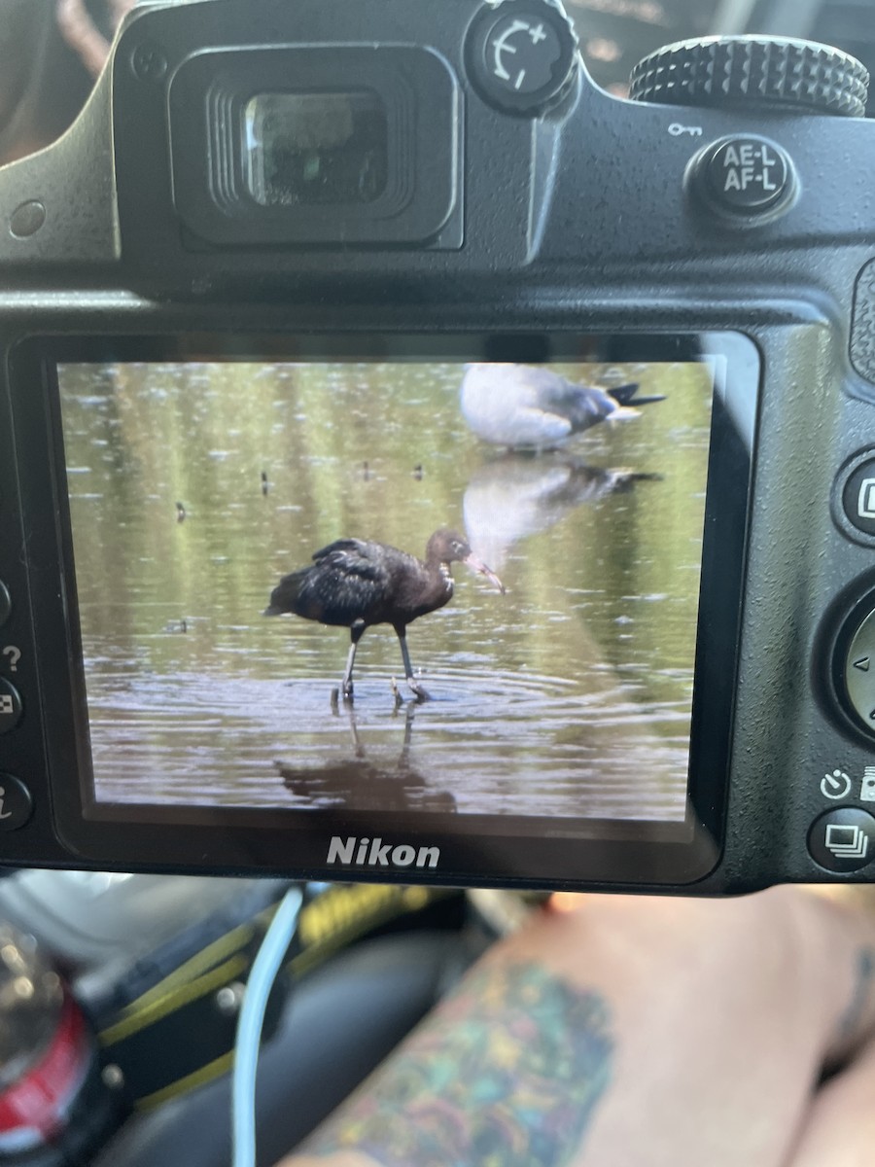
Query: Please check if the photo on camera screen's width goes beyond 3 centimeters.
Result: yes
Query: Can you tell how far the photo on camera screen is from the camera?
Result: 12.9 centimeters
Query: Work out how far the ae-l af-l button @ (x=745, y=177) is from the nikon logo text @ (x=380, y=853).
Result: 7.5 centimeters
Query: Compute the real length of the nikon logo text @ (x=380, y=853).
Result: 1.2 centimeters
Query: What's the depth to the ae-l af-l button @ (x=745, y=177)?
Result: 11.9 centimeters
